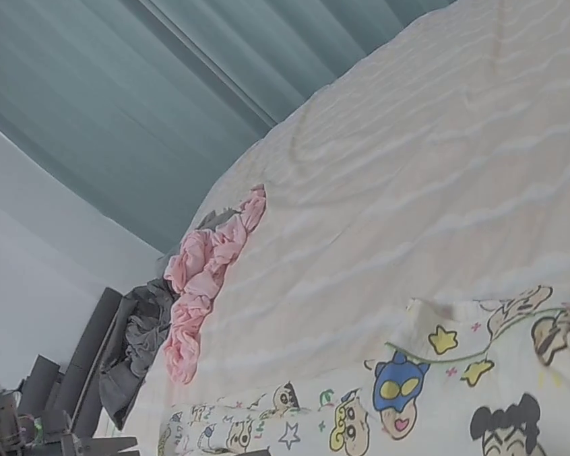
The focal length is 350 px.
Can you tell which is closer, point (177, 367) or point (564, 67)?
point (564, 67)

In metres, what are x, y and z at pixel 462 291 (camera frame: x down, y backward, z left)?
(0.046, -0.233, -0.129)

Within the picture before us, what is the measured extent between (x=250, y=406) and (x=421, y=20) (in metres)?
1.131

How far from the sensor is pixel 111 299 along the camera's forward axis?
2610 millimetres

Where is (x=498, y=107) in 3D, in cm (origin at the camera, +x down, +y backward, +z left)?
(-14.8, -34.2, -23.1)

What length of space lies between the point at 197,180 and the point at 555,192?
2.157 metres

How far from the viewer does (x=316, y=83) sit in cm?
157.0

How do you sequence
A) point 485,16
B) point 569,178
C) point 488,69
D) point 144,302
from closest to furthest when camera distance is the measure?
point 569,178, point 488,69, point 485,16, point 144,302

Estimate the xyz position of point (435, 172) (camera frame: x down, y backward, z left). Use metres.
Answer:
(-0.063, -0.353, -0.157)

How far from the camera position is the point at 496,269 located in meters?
0.218

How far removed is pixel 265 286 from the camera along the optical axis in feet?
1.738

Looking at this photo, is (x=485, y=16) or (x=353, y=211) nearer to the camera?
(x=353, y=211)

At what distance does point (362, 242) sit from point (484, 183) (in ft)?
0.495

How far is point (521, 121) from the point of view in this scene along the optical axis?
0.967 ft

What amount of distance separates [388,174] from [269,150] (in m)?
0.808

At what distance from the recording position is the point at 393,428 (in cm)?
18.5

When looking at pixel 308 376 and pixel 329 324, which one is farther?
pixel 329 324

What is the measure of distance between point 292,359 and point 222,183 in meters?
1.280

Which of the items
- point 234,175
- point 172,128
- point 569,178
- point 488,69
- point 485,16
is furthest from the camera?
point 172,128

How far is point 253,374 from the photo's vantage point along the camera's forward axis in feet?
1.352

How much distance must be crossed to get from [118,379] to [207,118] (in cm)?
138.8

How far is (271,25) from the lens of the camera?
4.748 ft

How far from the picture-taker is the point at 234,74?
1.664m
